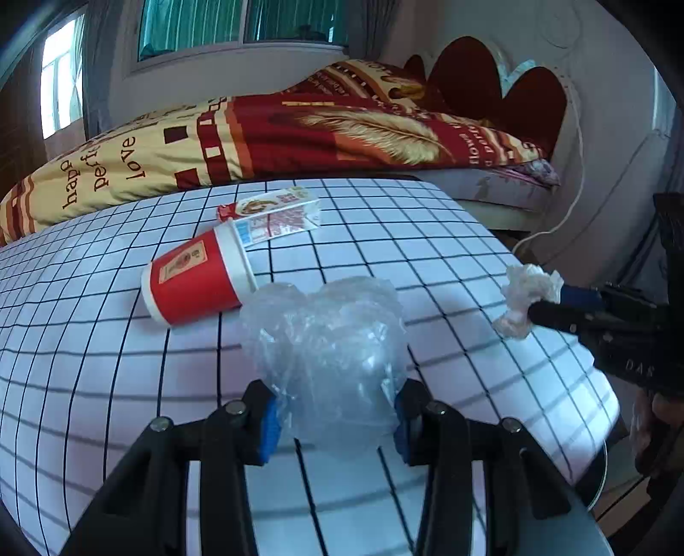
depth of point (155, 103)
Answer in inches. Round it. The depth is 44 in.
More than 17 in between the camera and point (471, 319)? no
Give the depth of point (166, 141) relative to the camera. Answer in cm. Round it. 34 cm, roughly.
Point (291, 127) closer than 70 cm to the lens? yes
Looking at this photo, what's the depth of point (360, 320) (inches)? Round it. Around 4 in.
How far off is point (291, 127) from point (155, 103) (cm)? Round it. Roughly 167 cm.
